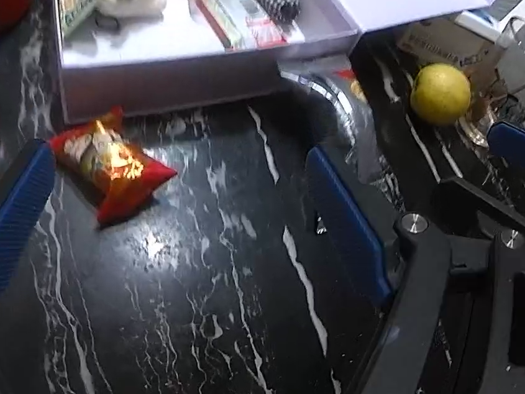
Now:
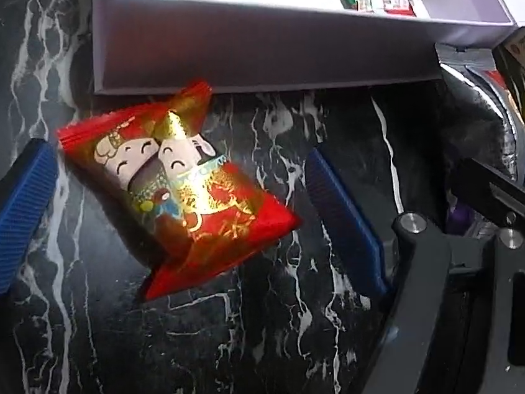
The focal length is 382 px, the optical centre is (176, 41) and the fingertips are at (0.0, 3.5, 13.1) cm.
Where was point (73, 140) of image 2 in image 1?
[55, 146]
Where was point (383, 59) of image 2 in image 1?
[251, 79]
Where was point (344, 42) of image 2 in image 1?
[217, 72]
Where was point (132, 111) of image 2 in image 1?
[83, 127]
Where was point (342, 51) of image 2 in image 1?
[217, 79]
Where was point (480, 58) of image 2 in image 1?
[331, 62]
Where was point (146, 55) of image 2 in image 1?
[90, 99]
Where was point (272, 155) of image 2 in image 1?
[172, 147]
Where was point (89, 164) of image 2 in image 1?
[63, 156]
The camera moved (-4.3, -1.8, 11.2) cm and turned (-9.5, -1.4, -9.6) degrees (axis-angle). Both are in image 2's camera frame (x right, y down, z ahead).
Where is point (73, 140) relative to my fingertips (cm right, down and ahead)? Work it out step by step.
Same point in image 1: (55, 146)
Lens distortion: small
With the camera's turn undone = (55, 146) rotated by (9.5, 1.4, 9.6) degrees = (58, 60)
Disparity in y = 60 - 140 = -80 px
Pixels from centre = 60 - 41 = 19 px
Depth = (focal length * move down - pixels from centre * move ahead) / disparity = (382 * (-1.8) - 19 * 11.2) / (-80) = (-687.6 - 212.8) / (-80) = -900.4 / (-80) = 11.3 cm
Right of the camera: about -3.2 cm
Down from the camera: about 3.1 cm
Offset = (right, down, depth) - fingertips = (-3.2, 3.1, 11.3) - (0.0, 3.5, 13.1) = (-3.2, -0.4, -1.8) cm
Would closing now pinch that exact spot? maybe
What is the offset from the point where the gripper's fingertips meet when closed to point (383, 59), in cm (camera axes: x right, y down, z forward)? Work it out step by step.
Same point in image 1: (251, 79)
Lens distortion: too large to triangulate
Estimated depth: about 15.3 cm
Right of the camera: about 9.3 cm
Down from the camera: about 0.8 cm
Offset = (right, down, depth) - fingertips = (9.3, 0.8, 15.3) - (0.0, 3.5, 13.1) = (9.3, -2.7, 2.2) cm
Would closing now pinch that exact spot? no
